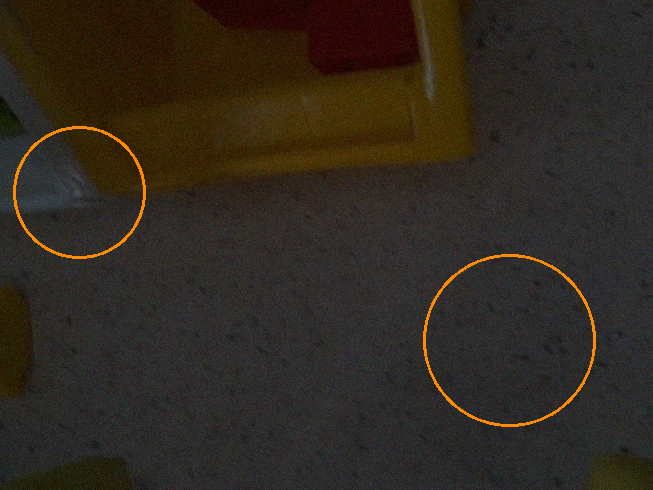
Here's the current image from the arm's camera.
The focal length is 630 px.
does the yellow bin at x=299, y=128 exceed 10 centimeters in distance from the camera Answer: yes
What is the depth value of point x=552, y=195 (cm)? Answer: 18.9 centimeters
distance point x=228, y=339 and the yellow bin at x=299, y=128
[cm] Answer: 8.4 centimeters
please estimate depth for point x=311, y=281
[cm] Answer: 21.4 centimeters
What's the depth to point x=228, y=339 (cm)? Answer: 22.3 centimeters
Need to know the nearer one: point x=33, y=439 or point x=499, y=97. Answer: point x=499, y=97
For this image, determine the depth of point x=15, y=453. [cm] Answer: 25.1 centimeters
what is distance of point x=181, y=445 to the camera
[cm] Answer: 22.5 centimeters
